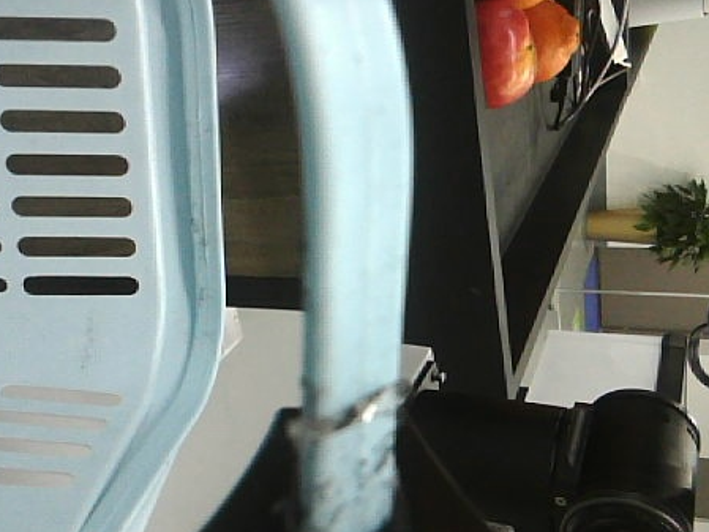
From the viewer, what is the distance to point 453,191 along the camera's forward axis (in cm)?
69.1

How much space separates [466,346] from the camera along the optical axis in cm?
74.0

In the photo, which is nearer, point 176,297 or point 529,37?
point 176,297

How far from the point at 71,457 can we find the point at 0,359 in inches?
2.22

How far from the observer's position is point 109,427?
274 mm

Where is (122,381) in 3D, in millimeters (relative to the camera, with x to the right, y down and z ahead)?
(-87, 44, 293)

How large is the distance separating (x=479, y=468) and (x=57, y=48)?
0.307 meters

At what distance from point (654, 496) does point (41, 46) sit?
13.31 inches

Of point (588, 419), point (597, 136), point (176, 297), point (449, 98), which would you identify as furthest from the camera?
point (597, 136)

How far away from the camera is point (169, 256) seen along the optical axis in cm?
29.0

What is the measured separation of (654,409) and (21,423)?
315 mm

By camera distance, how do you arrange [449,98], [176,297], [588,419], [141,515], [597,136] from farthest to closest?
[597,136], [449,98], [588,419], [176,297], [141,515]

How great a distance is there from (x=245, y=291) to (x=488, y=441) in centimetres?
44.5

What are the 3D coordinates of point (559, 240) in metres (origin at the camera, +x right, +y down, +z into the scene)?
(0.270, -0.033, 1.030)

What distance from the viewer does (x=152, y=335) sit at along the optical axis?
0.296m

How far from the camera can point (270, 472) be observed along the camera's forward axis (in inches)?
3.65

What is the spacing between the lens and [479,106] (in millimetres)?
665

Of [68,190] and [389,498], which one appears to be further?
[68,190]

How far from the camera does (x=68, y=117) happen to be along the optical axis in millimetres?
279

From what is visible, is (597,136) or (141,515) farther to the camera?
(597,136)

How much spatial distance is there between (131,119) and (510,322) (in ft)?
2.109

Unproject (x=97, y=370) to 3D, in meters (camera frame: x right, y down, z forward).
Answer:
(-0.097, 0.039, 0.292)

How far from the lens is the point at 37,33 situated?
26.8 cm
